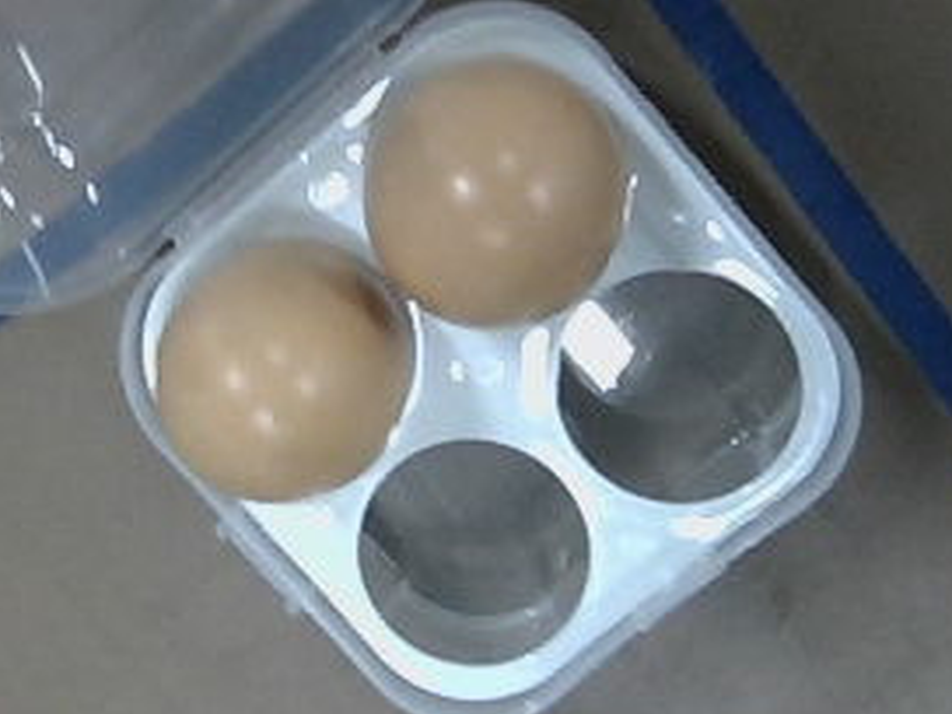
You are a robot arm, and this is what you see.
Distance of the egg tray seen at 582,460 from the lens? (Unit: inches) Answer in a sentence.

From the lens, the egg tray seen at 582,460 is about 10.9 inches away.

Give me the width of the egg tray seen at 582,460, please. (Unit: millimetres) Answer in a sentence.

A gripper closing on the egg tray seen at 582,460 needs an opening of about 101 millimetres.

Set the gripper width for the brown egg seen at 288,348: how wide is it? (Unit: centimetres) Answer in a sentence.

Side to side, the width of the brown egg seen at 288,348 is about 4.0 centimetres.

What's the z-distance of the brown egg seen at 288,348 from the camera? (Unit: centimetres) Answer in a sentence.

The distance between the lens and the brown egg seen at 288,348 is 24.9 centimetres.

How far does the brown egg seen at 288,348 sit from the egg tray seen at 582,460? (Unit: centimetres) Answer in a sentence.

The straight-line distance between the egg tray seen at 582,460 and the brown egg seen at 288,348 is 6.0 centimetres.

